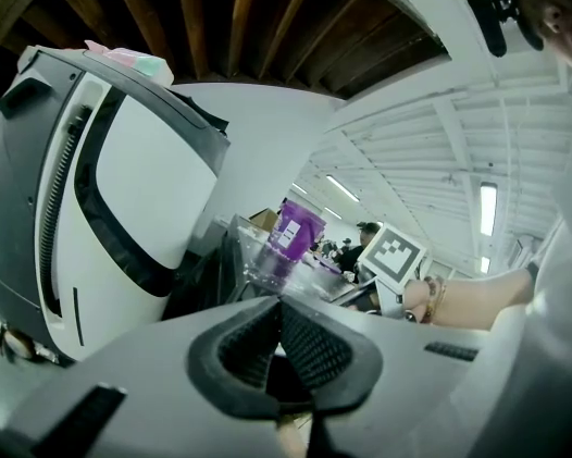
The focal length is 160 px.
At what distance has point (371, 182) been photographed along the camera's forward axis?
3352mm

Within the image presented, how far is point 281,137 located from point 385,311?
5.749 ft

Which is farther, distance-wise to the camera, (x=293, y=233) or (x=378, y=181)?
(x=378, y=181)

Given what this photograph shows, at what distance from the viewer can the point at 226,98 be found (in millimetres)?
1202

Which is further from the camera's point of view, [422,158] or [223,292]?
[422,158]

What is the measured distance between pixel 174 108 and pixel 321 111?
1.839 metres

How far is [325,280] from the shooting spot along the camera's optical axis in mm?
536

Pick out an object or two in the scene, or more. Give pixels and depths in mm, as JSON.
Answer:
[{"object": "white machine", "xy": [135, 192], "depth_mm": 242}, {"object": "bucket", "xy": [296, 231], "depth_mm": 506}]

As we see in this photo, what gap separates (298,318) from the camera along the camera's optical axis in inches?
3.54

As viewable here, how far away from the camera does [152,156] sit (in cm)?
23.7

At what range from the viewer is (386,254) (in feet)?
0.609

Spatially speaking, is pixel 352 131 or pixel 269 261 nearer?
pixel 269 261

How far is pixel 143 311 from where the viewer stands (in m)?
0.326

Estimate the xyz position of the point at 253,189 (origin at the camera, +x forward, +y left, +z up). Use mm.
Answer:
(1686, 340, 416)

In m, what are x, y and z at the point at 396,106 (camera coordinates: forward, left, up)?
(1.143, -1.059, 1.128)

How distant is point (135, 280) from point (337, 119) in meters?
2.399

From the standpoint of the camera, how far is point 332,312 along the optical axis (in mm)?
88

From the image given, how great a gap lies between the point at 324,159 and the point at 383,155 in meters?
1.555
